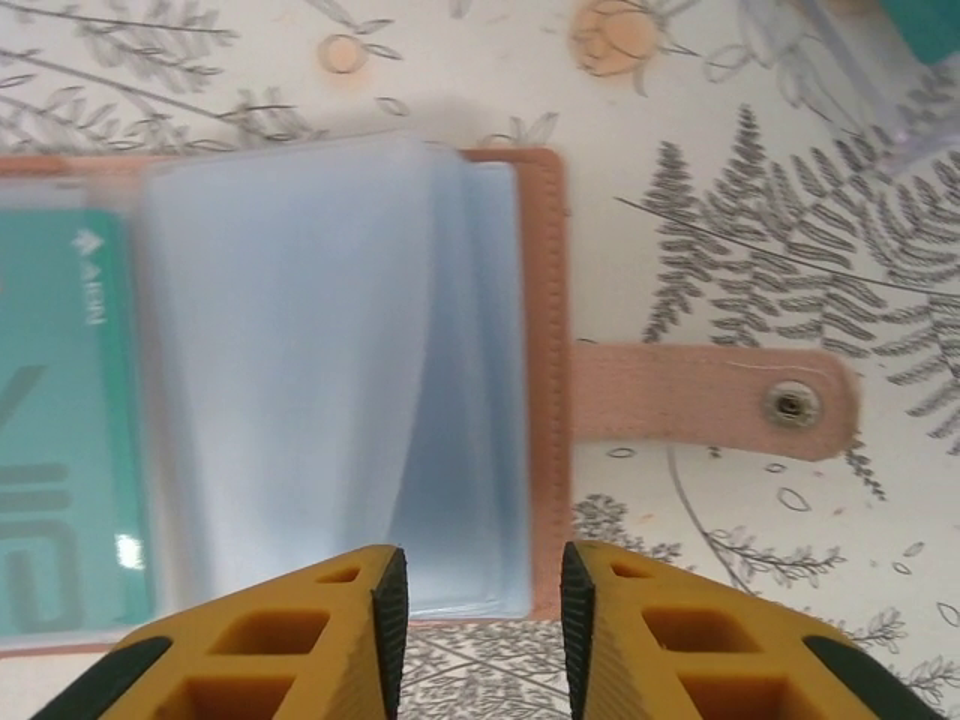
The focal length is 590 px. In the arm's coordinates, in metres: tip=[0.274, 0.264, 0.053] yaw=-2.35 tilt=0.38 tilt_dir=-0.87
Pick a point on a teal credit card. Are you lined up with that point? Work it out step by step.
Teal credit card: pixel (75, 563)
Where the gripper would land: (478, 502)
Error right in the picture ≈ -0.085 m
Error up in the picture ≈ -0.011 m
Picture right, in the arm's axes = (cos(yaw), sin(yaw)) = (cos(-2.35), sin(-2.35)) = (-0.703, -0.711)
Picture up, in the arm's axes = (-sin(yaw), cos(yaw)) = (0.711, -0.703)
Move = error right × picture right + error up × picture up = -0.085 × (-0.703, -0.711) + (-0.011) × (0.711, -0.703) = (0.052, 0.068) m
Goal = tip + move = (0.274, 0.264) + (0.052, 0.068) = (0.326, 0.332) m
Length of the move = √(0.052² + 0.068²) = 0.086 m
Lined up (within 0.02 m)? 0.086 ≥ 0.02, so no
